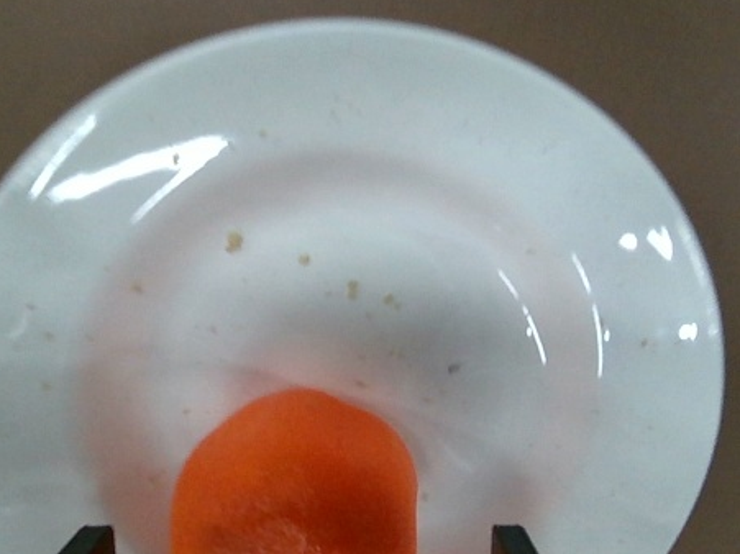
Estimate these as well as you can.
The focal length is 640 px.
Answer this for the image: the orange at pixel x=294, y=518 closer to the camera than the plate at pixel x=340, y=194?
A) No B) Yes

B

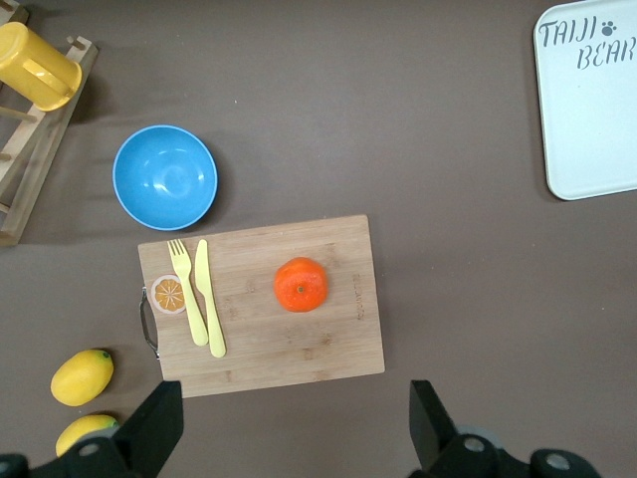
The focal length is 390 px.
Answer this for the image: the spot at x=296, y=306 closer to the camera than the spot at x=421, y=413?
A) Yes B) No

B

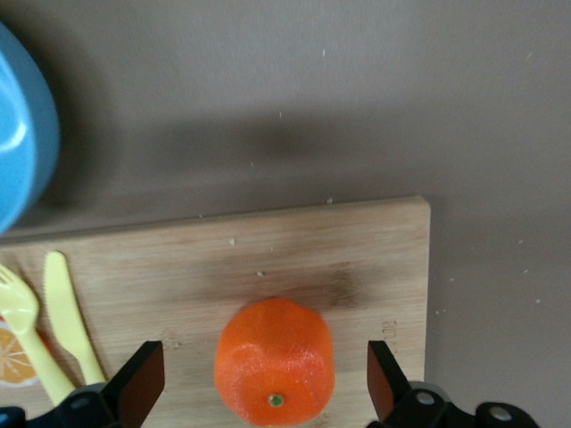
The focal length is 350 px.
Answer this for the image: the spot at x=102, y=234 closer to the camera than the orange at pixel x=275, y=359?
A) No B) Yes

A

